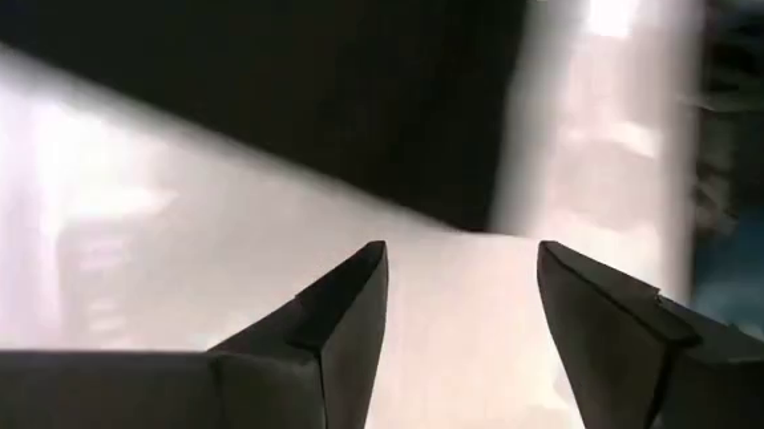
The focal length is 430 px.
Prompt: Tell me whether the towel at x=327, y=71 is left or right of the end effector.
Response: left

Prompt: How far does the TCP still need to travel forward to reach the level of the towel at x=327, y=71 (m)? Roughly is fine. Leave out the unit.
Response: 0.06

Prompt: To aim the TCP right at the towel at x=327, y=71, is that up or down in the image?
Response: up

